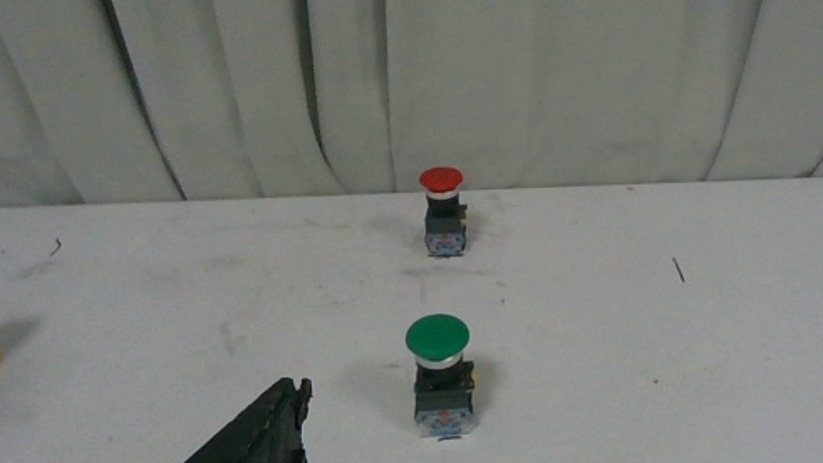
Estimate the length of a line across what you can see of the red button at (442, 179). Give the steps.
Actual size ≈ 3.7 cm
Edges: (419, 179), (461, 179)
Apparent size = 461 − 419 = 42 px
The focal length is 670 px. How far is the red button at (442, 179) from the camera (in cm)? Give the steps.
Distance = focal length × actual size / apparent size = 670 × 3.7 / 42 = 59.0 cm
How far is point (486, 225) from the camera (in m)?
0.654
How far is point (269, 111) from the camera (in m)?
0.642
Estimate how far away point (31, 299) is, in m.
0.571
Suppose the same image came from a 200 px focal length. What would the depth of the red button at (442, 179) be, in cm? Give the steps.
Distance = focal length × actual size / apparent size = 200 × 3.7 / 42 = 17.6 cm
